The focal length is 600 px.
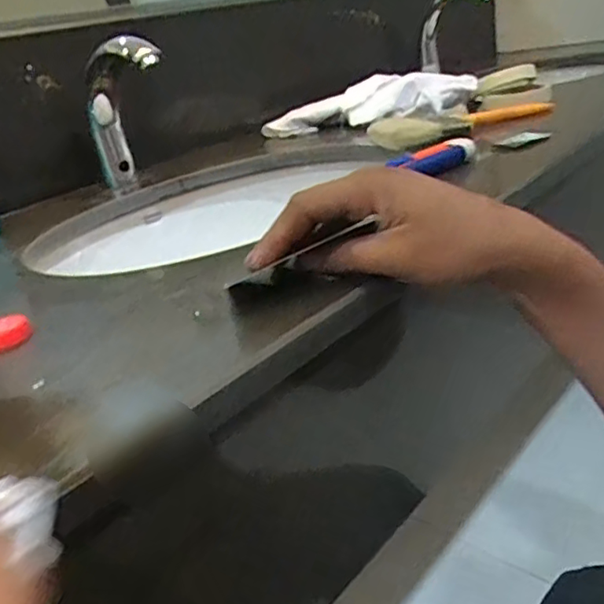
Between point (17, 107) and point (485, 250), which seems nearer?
point (485, 250)

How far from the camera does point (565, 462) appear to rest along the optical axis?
1198mm

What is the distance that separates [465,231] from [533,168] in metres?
0.37

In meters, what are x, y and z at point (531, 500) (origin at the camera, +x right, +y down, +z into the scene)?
(0.465, 0.403, 1.210)

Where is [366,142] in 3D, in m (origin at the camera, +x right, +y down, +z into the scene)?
(0.081, -0.200, 0.751)

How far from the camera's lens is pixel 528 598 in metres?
1.05

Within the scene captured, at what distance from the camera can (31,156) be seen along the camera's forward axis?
1011mm

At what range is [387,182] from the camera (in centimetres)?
33.9

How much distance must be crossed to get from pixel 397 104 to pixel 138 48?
14.70 inches

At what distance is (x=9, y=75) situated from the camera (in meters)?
0.90

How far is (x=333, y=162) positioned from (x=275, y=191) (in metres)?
0.09

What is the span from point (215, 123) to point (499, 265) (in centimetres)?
126.9

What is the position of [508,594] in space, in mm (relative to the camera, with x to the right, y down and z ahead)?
(369, 522, 1064)

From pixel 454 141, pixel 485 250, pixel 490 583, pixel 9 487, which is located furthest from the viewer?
pixel 490 583

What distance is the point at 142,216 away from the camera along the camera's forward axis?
2.533ft

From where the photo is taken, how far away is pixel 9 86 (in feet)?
3.01

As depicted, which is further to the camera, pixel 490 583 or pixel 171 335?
pixel 490 583

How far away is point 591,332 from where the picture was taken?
15.01 inches

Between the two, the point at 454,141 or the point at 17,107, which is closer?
the point at 454,141

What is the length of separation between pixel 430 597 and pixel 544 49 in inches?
52.76

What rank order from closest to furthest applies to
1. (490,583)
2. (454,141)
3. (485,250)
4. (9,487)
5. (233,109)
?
(9,487) → (485,250) → (454,141) → (490,583) → (233,109)

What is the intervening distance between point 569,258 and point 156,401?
262mm

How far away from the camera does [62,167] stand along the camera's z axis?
100.8 centimetres
